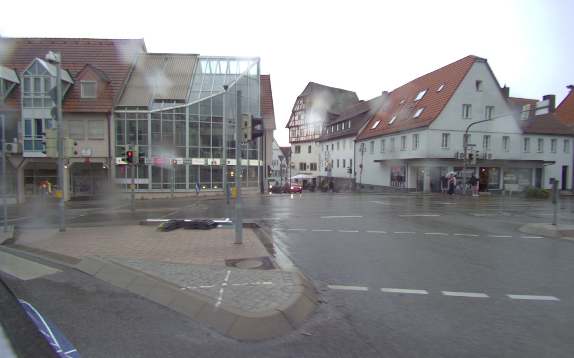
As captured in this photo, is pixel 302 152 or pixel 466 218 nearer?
pixel 466 218

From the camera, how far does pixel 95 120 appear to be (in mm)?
21244

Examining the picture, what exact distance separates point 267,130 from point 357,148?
1375 cm

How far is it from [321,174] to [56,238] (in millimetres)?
42902

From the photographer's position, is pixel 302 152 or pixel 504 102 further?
pixel 302 152

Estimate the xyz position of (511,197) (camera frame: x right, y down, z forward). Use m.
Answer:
(20.82, 1.72, 27.16)

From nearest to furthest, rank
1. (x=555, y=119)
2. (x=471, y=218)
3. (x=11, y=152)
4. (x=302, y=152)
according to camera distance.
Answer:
(x=471, y=218)
(x=11, y=152)
(x=555, y=119)
(x=302, y=152)

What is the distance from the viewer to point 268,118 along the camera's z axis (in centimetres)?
3014

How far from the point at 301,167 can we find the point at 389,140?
111 feet

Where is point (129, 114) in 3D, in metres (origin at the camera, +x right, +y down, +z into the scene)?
(-11.05, -4.49, 21.52)

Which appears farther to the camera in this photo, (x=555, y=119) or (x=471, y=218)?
(x=555, y=119)

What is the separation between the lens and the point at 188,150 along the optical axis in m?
22.2

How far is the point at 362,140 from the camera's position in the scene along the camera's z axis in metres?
35.4

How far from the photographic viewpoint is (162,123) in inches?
857

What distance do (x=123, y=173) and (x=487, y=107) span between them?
103 ft

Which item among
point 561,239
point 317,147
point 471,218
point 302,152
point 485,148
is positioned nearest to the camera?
point 561,239

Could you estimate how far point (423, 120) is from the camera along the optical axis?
87.2 feet

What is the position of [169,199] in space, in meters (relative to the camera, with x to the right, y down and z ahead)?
(-8.42, 1.53, 22.16)

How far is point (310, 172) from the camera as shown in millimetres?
61302

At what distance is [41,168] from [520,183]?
42.0 metres

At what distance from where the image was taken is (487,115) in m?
27.3

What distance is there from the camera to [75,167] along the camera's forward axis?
78.1 ft

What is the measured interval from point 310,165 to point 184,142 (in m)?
41.1
